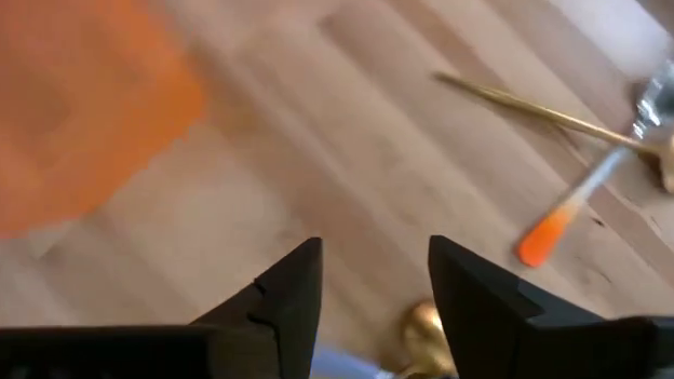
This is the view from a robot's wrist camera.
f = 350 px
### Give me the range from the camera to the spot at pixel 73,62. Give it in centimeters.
Its depth is about 21.3cm.

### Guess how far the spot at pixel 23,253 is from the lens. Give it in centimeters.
I'd say 20.7cm.

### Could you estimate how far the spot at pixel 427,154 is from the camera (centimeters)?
It's roughly 21.5cm from the lens.

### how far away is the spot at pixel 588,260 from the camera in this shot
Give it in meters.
0.214m or so.

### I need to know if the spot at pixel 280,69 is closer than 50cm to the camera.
Yes

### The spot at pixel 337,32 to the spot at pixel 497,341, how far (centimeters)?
I'd say 20.0cm.

